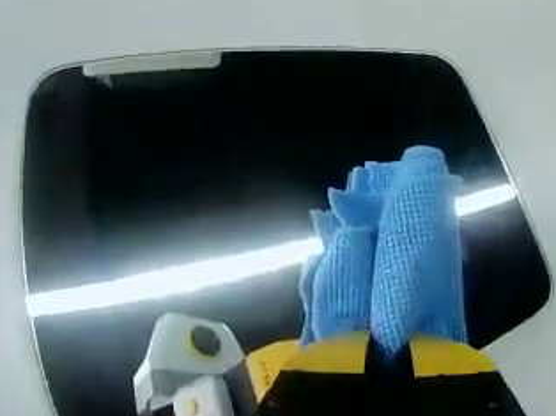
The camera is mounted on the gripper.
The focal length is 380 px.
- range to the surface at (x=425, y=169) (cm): 13.7
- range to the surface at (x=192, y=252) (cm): 13.2
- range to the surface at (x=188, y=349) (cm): 12.0
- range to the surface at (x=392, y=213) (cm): 13.2
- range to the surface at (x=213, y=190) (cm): 14.2
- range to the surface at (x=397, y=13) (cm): 21.3
